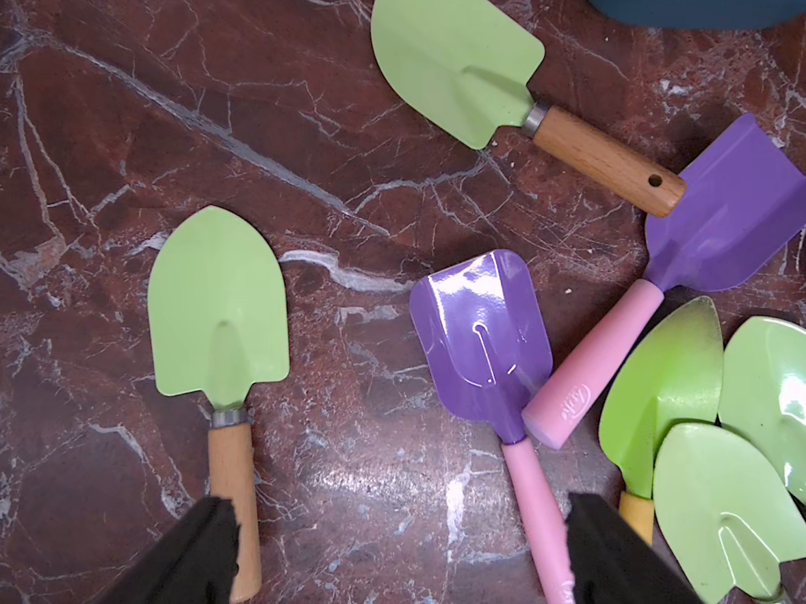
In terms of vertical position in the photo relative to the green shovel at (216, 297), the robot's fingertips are further down.
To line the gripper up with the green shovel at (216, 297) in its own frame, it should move 4.0 inches to the left and 1.8 inches down.
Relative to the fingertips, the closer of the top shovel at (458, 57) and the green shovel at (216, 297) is the green shovel.
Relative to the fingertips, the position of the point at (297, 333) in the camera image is higher.
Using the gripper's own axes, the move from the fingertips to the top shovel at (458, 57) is 1.4 inches to the right, 2.6 inches up and 8.8 inches forward.
